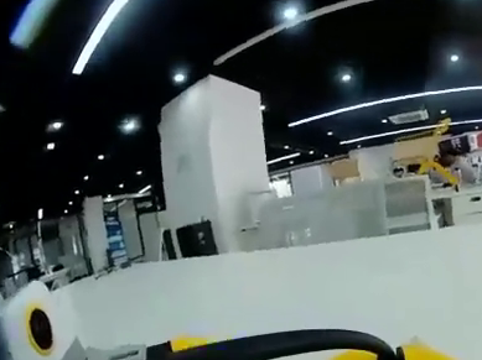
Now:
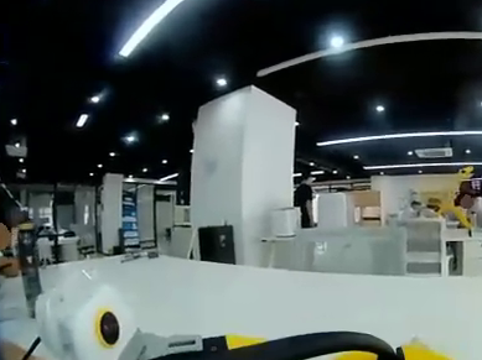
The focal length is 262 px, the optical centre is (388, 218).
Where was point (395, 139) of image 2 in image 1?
[367, 108]
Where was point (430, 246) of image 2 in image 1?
[416, 207]
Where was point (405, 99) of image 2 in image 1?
[371, 65]
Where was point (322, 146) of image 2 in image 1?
[293, 127]
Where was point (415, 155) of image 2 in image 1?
[390, 122]
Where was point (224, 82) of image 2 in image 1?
[183, 77]
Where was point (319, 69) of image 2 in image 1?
[277, 47]
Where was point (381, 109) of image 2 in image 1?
[347, 78]
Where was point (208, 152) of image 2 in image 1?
[176, 152]
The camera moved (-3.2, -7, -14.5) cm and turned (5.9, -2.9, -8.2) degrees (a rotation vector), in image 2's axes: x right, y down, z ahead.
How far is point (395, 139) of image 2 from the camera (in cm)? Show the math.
Same point in image 1: (367, 108)
Lens distortion: too large to triangulate
Depth: about 536.4 cm
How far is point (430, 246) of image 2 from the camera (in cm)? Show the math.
Same point in image 1: (416, 207)
Lens distortion: small
Without the rotation = (416, 207) rotated by (-5.9, 2.9, 8.2) degrees = (429, 239)
Disparity in y = 239 - 246 = -7 px, too small to triangulate
Depth: about 215.8 cm
